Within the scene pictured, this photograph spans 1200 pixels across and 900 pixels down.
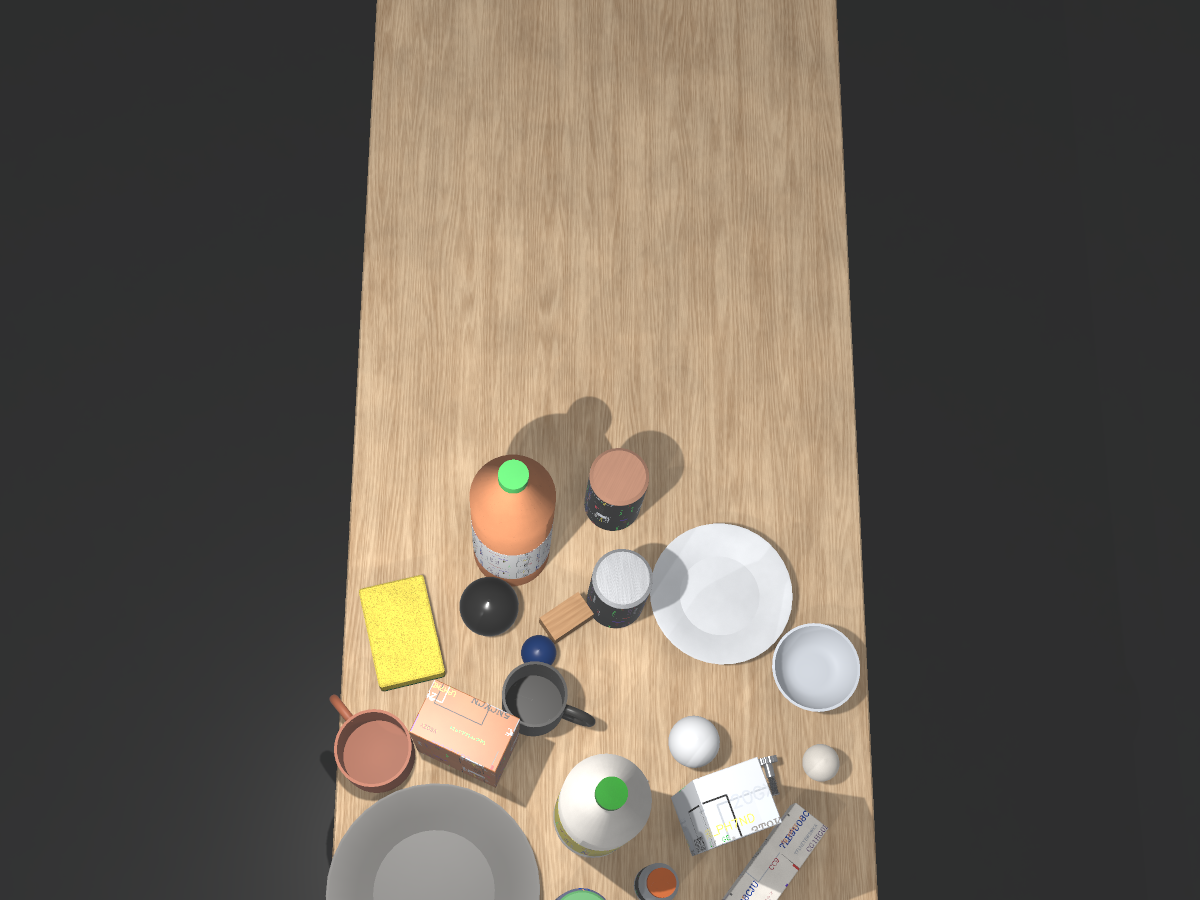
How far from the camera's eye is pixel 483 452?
1851 millimetres

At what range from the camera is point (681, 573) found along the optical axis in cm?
181.6

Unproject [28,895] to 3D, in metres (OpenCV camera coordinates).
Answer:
(-0.919, 0.717, 2.529)

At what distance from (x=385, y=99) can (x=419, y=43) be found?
0.298 ft

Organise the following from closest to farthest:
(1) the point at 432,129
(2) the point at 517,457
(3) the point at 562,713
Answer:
(2) the point at 517,457, (3) the point at 562,713, (1) the point at 432,129

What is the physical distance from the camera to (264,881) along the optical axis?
255.7cm

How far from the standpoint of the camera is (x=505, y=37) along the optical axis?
79.31 inches

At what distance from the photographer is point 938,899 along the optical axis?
2612mm

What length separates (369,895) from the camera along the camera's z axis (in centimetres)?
169.2

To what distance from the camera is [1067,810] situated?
105.02 inches

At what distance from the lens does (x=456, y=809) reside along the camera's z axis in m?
1.72

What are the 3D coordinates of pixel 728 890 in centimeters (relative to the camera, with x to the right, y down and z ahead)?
(14.1, 48.2, 171.9)

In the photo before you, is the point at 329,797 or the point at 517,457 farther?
the point at 329,797

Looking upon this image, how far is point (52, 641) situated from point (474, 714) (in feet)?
4.36

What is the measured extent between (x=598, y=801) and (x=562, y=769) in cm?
31.7

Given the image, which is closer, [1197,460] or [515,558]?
[515,558]

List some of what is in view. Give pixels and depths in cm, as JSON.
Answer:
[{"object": "ball", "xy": [694, 741], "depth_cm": 171.0}, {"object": "sponge", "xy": [401, 633], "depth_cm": 174.7}]

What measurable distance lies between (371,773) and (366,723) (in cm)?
5.5
